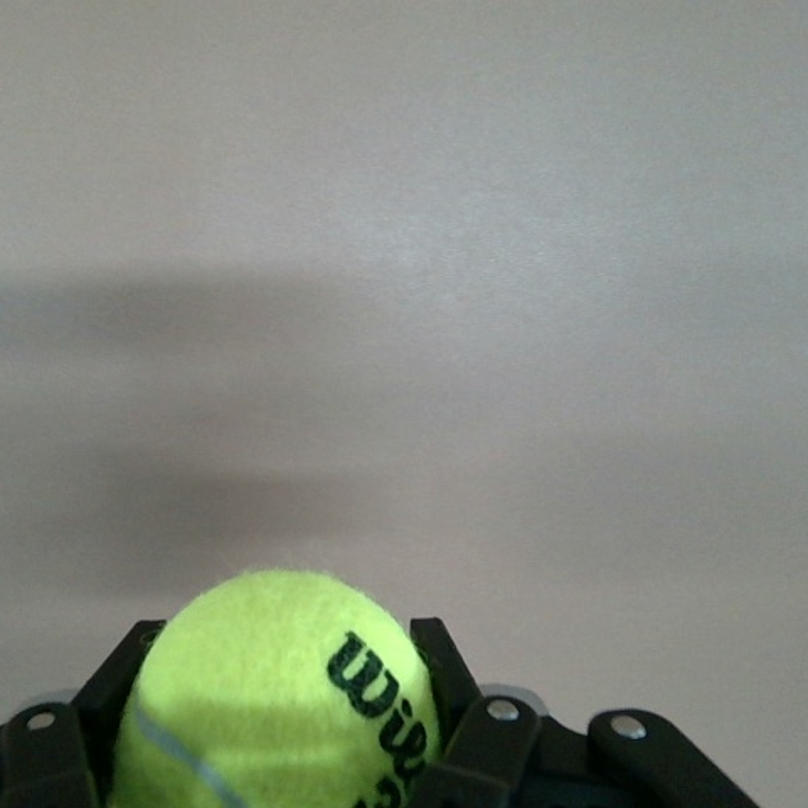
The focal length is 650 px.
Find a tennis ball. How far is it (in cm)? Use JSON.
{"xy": [281, 694], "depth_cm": 10.6}
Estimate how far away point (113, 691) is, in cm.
12.5
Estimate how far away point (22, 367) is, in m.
0.278
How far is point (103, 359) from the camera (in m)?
0.278
